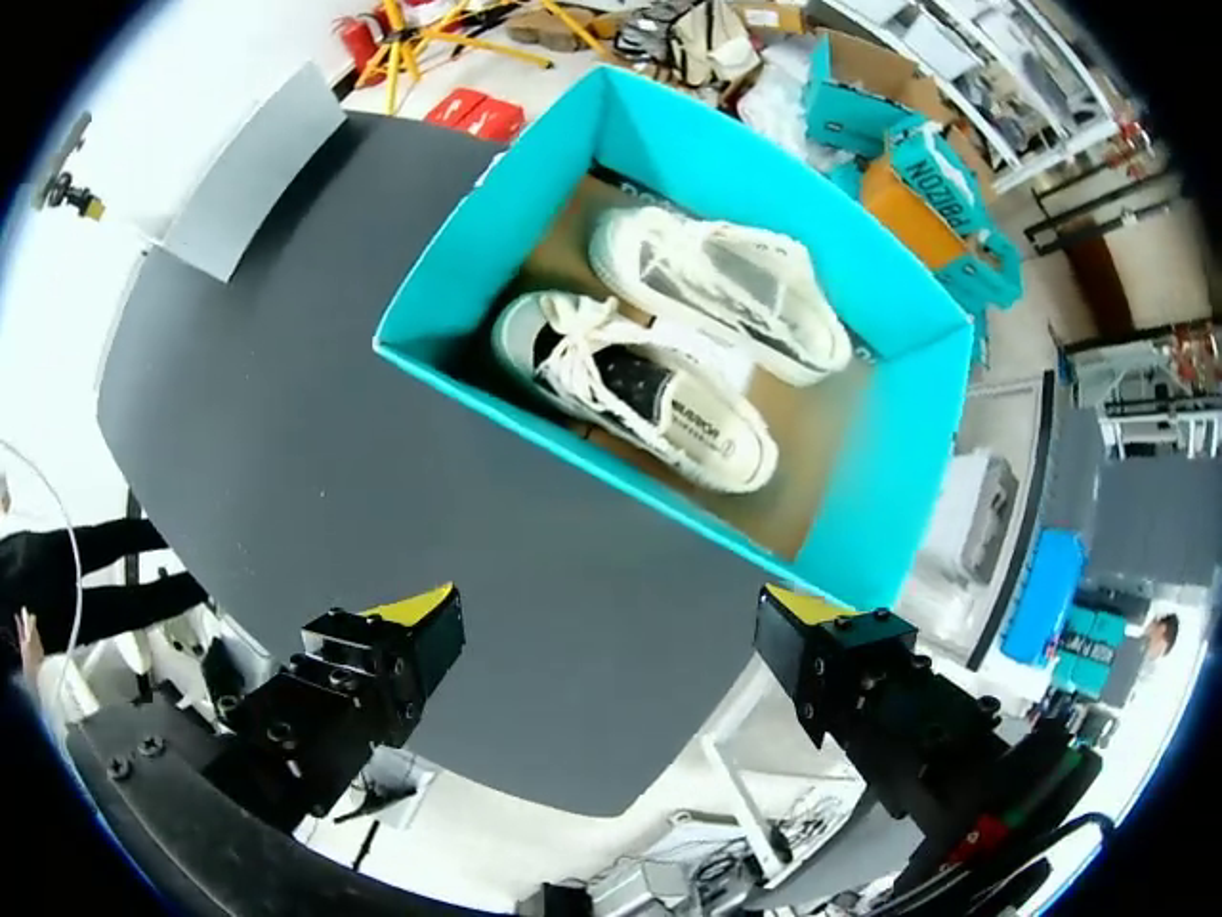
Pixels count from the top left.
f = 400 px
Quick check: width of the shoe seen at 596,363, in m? 0.077 m
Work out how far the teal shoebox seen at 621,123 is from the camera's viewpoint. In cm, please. 26.9 cm
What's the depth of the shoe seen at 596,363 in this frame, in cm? 28.7 cm
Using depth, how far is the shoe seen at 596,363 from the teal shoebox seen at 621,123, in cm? 23.0 cm
